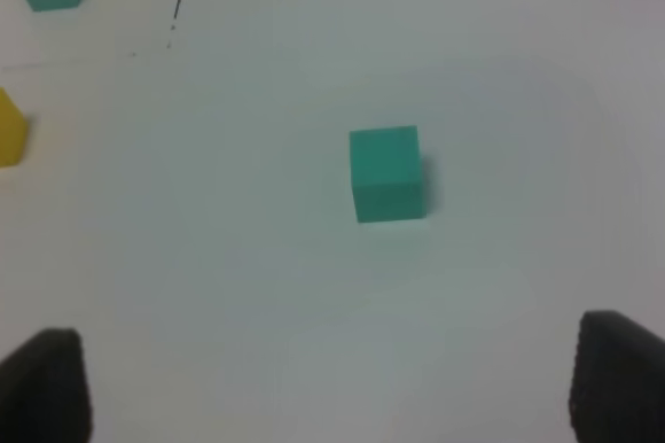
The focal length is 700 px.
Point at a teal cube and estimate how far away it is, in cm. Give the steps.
Pixel: (388, 183)
Edge pixels: (383, 129), (391, 219)
Apparent size = √((391 − 383)² + (219 − 129)²) = 90 px
Physical size ≈ 5.4 cm
Distance from the camera = focal length × physical size ÷ apparent size = 700 × 5.4 ÷ 90 = 42.0 cm
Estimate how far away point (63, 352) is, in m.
0.11
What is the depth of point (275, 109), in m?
0.49
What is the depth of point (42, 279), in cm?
42.5
